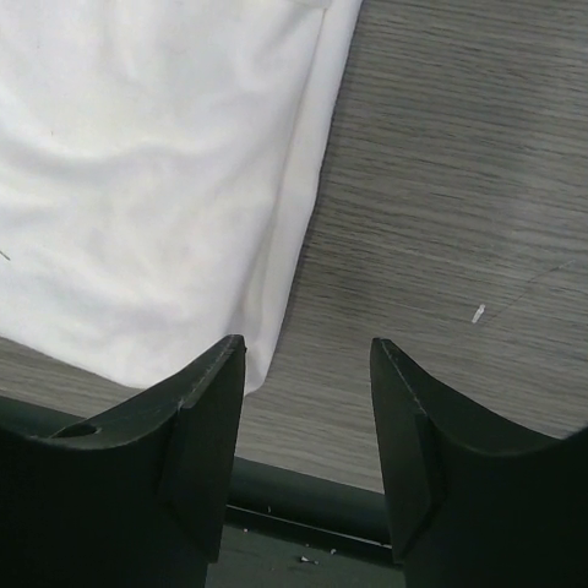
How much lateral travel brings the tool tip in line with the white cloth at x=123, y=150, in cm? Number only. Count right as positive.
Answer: -7.0
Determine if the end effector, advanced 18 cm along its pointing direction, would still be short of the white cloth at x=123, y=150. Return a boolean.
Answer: False
